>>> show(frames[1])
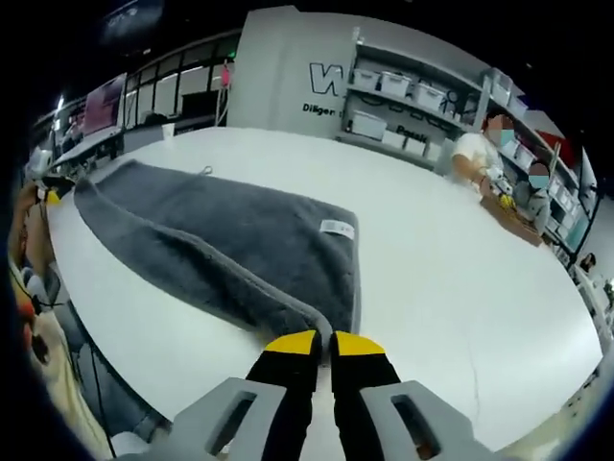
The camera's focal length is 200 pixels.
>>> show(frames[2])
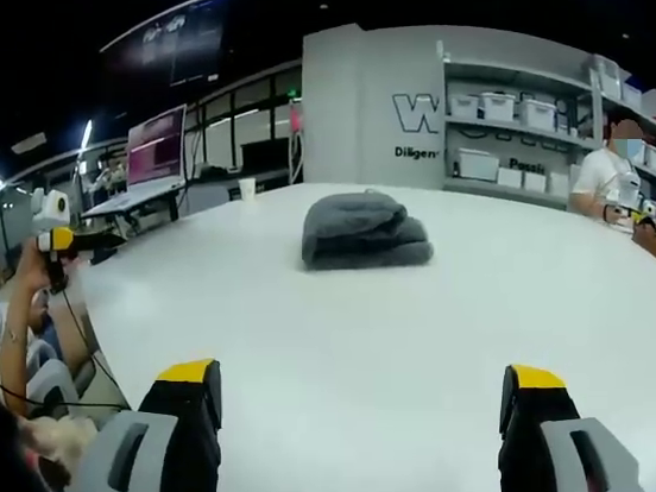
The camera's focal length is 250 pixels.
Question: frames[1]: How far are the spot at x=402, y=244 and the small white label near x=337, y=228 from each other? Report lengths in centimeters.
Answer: approximately 11.3 cm

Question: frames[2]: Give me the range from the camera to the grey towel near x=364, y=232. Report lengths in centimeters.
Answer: approximately 36.1 cm

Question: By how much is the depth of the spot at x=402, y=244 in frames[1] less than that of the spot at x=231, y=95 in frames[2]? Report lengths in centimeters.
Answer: 350.1 cm

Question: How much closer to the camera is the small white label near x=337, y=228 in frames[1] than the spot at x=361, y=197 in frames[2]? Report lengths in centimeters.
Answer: 12.3 cm

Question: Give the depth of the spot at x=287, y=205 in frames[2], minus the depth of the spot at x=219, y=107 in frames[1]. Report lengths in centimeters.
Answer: -133.8 cm

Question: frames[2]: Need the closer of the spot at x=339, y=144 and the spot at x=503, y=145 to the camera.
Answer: the spot at x=503, y=145

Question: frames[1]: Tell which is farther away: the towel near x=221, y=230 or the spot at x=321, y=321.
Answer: the towel near x=221, y=230

